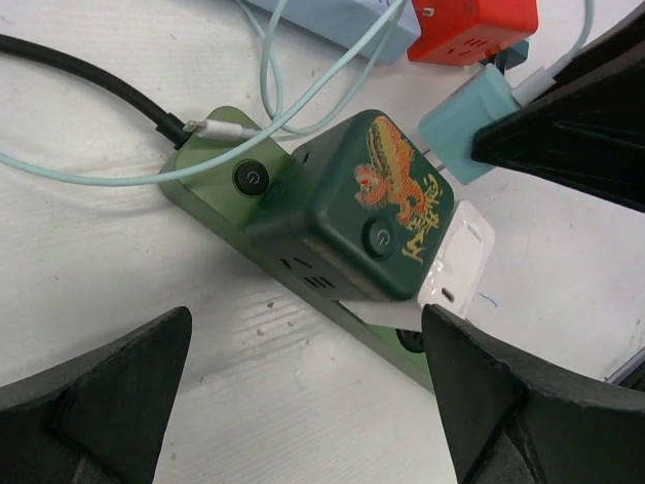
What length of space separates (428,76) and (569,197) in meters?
0.194

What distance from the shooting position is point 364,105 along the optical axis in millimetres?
248

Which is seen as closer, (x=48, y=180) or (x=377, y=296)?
(x=377, y=296)

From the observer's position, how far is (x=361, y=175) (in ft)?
0.448

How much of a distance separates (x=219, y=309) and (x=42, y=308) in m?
0.073

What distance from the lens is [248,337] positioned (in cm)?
20.7

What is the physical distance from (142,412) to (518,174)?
32.1cm

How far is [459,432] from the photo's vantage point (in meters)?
0.108

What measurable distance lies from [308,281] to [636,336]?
446mm

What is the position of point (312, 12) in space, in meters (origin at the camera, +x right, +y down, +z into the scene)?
(-0.005, -0.115, 0.201)

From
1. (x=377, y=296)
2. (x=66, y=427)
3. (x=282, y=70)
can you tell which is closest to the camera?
(x=66, y=427)

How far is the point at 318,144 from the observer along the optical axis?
0.156m

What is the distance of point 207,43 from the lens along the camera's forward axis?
0.659ft

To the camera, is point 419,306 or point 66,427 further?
point 419,306

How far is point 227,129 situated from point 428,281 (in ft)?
0.333

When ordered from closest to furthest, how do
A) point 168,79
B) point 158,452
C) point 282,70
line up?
point 158,452
point 168,79
point 282,70

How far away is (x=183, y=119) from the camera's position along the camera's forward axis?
0.193 m

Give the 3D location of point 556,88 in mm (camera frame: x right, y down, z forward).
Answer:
(111, -72, 186)

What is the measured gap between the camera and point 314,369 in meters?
0.227

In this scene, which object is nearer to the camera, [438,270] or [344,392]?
[438,270]

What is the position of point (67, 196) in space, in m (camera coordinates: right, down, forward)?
(-0.108, -0.019, 0.169)

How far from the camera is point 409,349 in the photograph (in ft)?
0.727

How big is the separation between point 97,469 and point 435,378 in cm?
9.6
